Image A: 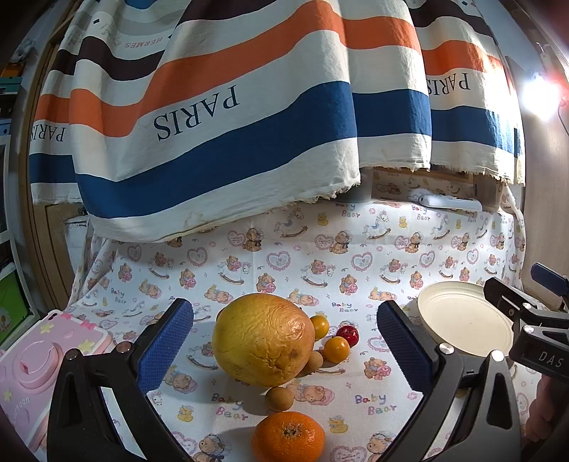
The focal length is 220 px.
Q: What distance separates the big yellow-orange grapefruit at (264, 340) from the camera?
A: 143 mm.
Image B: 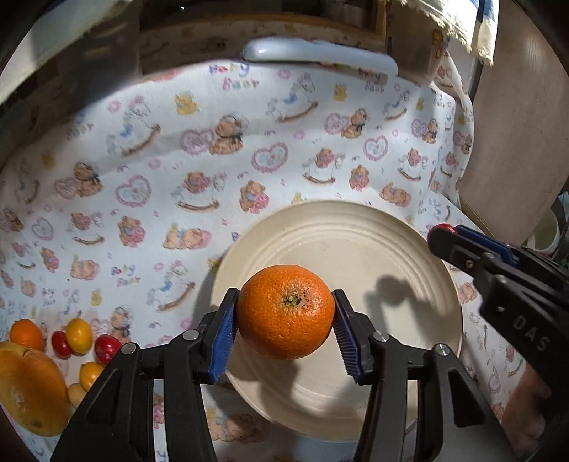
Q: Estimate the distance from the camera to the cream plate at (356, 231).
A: 200 mm.
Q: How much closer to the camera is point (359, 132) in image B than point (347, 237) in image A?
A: 109 mm.
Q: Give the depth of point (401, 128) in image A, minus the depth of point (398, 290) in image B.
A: 62 mm.
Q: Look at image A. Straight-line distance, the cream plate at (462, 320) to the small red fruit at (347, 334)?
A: 185 mm.
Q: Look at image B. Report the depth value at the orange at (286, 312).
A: 88 mm.
